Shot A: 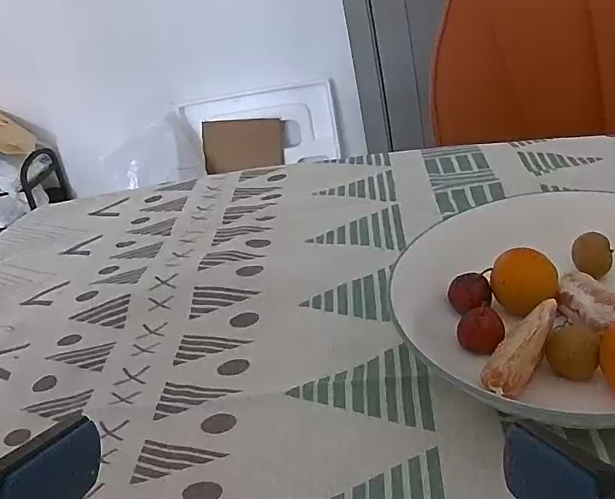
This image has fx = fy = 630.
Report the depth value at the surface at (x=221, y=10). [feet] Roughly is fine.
6 feet
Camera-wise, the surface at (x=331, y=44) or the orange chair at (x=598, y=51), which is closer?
the orange chair at (x=598, y=51)
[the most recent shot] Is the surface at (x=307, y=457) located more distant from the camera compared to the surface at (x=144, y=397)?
no
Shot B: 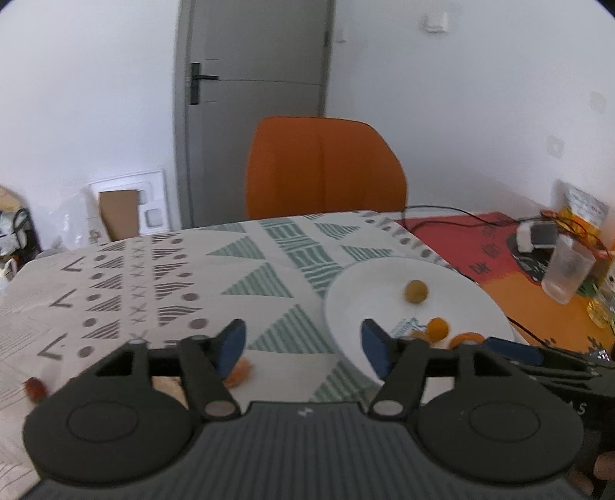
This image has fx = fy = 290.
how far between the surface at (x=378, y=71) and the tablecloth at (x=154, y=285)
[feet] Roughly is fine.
4 feet
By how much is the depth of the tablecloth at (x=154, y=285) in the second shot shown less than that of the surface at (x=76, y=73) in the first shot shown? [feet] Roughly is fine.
5 feet
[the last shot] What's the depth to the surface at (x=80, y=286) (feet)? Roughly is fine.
1 foot
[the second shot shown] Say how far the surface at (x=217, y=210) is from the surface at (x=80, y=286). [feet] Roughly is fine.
5 feet
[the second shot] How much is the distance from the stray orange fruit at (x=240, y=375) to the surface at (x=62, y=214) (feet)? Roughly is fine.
5 feet
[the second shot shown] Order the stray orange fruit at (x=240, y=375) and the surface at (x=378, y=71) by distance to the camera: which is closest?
the stray orange fruit at (x=240, y=375)
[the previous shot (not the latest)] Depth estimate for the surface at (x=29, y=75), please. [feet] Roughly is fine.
6 feet
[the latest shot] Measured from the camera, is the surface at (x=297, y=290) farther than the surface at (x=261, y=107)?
no
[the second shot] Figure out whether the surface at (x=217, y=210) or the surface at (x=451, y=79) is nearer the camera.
the surface at (x=451, y=79)
